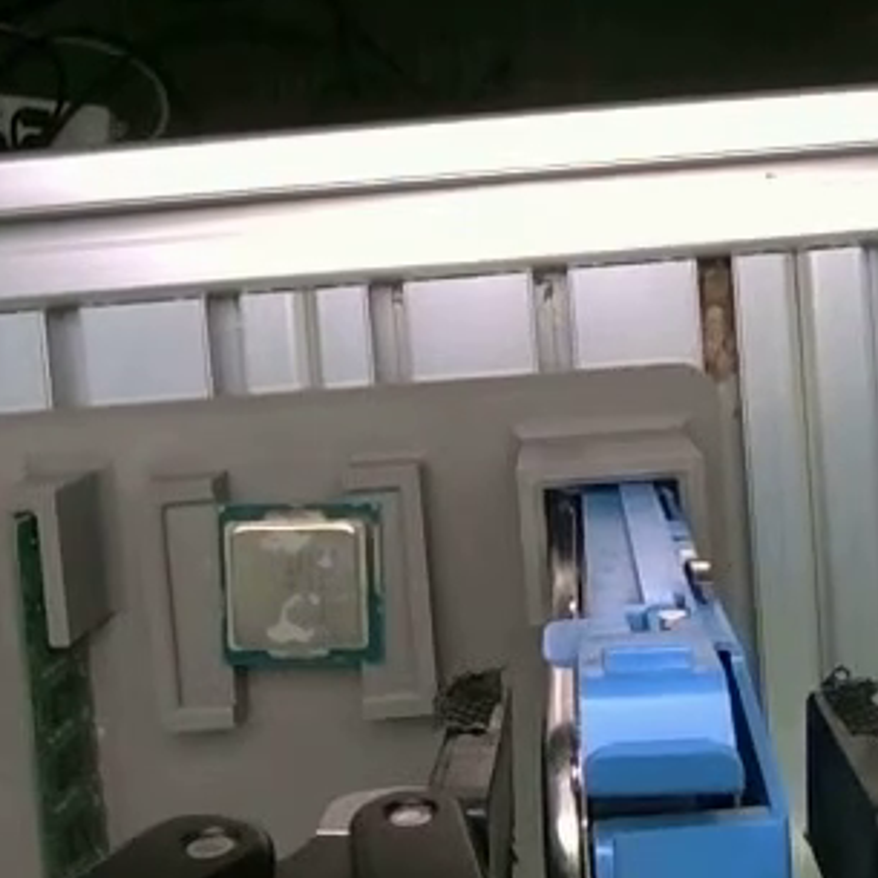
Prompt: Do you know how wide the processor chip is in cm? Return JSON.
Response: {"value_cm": 3.4}

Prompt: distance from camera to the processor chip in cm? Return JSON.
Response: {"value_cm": 25.8}

